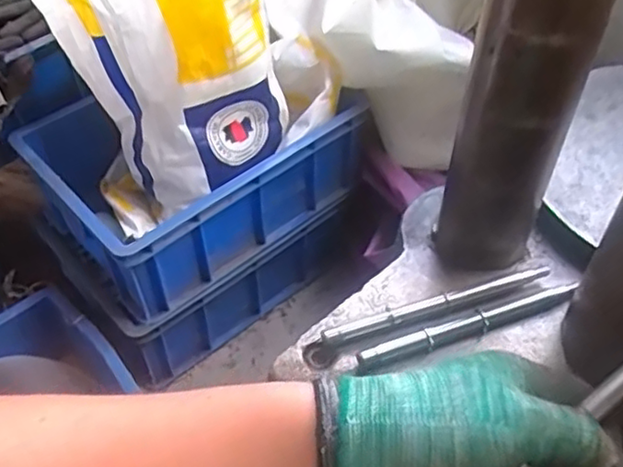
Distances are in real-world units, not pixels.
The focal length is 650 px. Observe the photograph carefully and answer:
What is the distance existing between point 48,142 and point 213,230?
28.1 cm

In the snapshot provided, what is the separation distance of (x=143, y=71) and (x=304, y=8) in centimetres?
29.8

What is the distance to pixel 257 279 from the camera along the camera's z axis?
0.894 m

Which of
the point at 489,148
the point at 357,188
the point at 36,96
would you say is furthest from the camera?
the point at 357,188

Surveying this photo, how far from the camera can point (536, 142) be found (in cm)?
39.1

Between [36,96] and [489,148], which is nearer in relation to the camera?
[489,148]

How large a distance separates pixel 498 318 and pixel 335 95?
48.5 cm

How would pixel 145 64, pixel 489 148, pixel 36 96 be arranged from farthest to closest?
pixel 36 96, pixel 145 64, pixel 489 148

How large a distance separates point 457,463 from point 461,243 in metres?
0.220

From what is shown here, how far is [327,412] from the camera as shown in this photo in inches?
11.18

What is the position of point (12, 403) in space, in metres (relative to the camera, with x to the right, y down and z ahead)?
(-0.142, 0.080, 0.300)

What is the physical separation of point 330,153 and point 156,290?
0.291 metres

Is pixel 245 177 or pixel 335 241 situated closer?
pixel 245 177

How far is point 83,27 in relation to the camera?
2.332ft

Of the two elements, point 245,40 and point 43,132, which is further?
point 43,132

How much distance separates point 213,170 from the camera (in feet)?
2.671

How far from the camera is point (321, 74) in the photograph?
2.762 feet

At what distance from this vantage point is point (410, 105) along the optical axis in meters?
0.858

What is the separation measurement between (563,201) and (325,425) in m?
0.295

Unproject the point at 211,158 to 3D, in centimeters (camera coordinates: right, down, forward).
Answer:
(-12.5, -9.4, 80.6)

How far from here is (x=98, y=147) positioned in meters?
0.912

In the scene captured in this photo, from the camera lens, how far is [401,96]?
84.8cm

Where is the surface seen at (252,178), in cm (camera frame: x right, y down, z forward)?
(-7.1, -6.6, 77.7)
